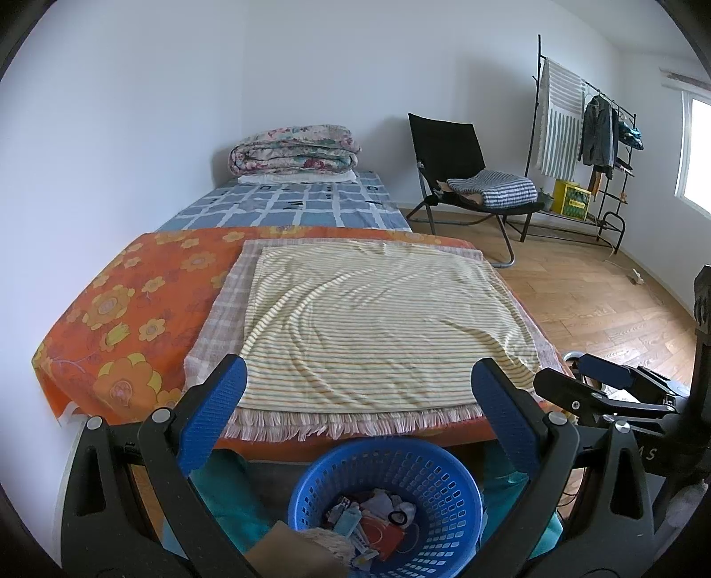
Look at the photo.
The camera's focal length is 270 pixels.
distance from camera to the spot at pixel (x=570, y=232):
2.07m
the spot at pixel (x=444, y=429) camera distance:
0.32m
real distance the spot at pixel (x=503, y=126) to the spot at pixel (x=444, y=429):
2.26m
